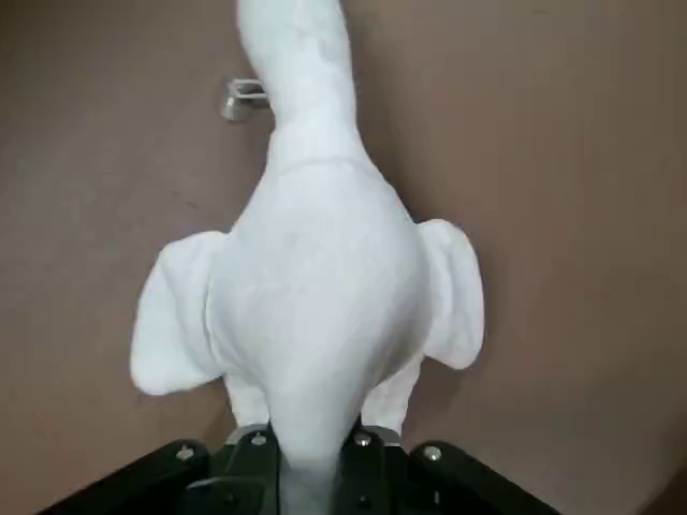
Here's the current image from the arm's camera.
### From the camera's point of view, which is nearer: the spot at 353,232 or the spot at 100,377?
the spot at 353,232

### What is the depth value of the spot at 321,321?
116 millimetres

### Distance of the spot at 568,107 from the lens?
218 millimetres

### Estimate the camera's range to the spot at 399,141.
220 millimetres

### depth of the spot at 117,317
216 millimetres

### Tell me how far into the scene the spot at 594,309 sits, measured from the camera.
212 millimetres

